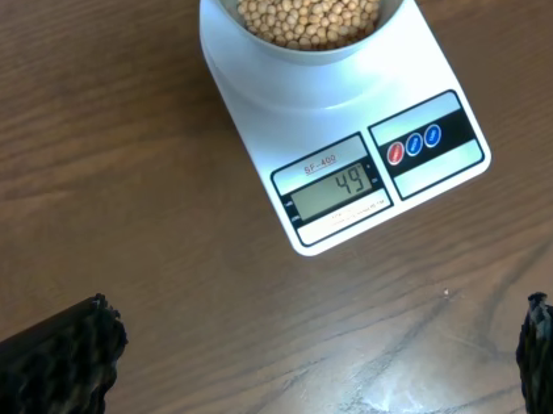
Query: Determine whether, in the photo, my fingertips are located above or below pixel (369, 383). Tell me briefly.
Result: The fingertips appear above pixel (369, 383) in the photo.
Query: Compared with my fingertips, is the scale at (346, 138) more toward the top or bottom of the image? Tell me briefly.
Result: The scale at (346, 138) is closer to the top edge than the fingertips.
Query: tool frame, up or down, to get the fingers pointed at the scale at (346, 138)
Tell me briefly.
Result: Shift down.
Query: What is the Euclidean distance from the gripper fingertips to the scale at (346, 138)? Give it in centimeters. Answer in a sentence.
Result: Distance from the claw tips to the scale is estimated at 20.3 centimetres.
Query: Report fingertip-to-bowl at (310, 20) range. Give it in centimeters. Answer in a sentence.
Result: The gap between the jaw tips and the bowl is about 21.2 centimetres.
